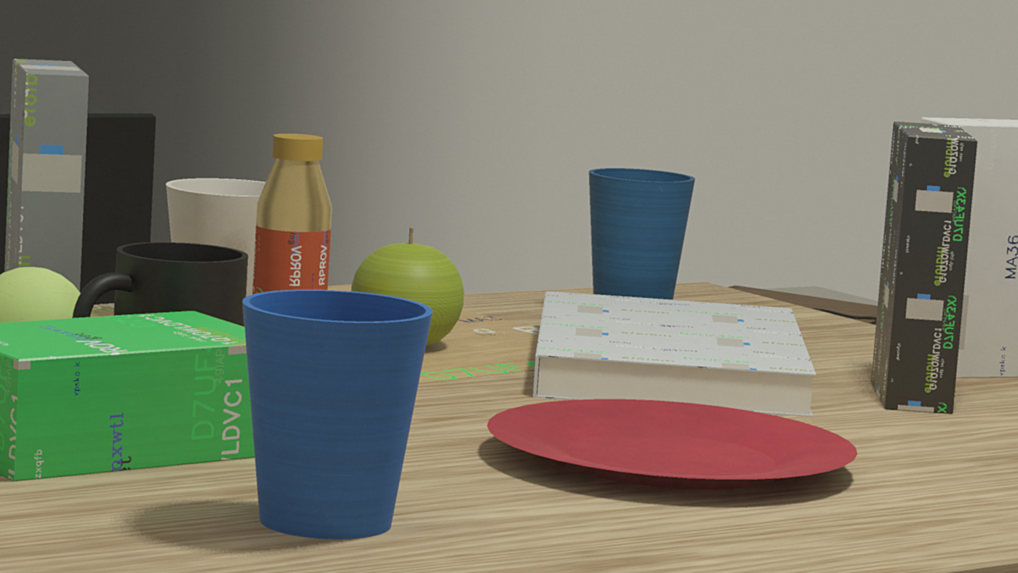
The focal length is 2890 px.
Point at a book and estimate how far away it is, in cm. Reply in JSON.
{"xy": [672, 353], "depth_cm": 172.3}
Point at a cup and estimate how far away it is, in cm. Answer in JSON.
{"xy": [331, 406], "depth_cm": 131.1}
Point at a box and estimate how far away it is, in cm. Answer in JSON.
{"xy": [121, 394], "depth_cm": 143.0}
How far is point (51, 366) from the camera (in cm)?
140.3
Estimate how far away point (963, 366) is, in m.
1.848
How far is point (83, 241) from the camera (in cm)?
350.9
